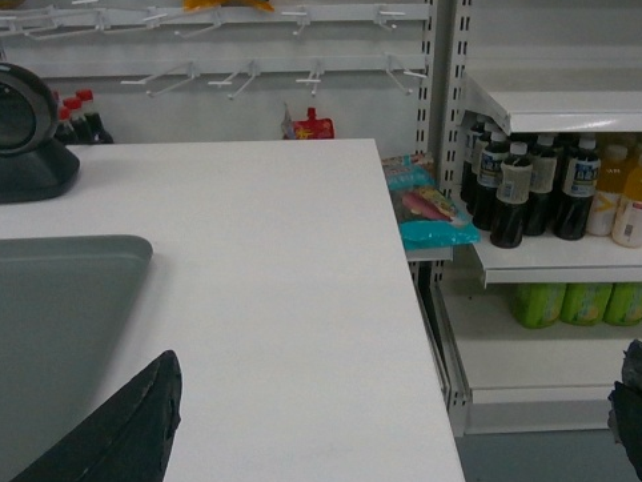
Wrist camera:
In the real scene, the point at (x=509, y=248) and the point at (x=49, y=257) are separated by 33.3 in, point to point.
In the real scene, the point at (x=244, y=436) and the point at (x=135, y=240) are separated by 8.9 in, point to point.
In the real scene, the point at (x=291, y=4) and the point at (x=241, y=281) are separated by 32.0 in, point to point.
The distance between the lens and the point at (x=244, y=436) is 12.1 in.
Between the point at (x=241, y=281) and the point at (x=291, y=4), the one closer to the camera is the point at (x=241, y=281).
The camera sees the point at (x=49, y=257) at a depth of 18.4 in.
Seen from the camera, of the point at (x=135, y=240) and the point at (x=509, y=248) the further one is the point at (x=509, y=248).
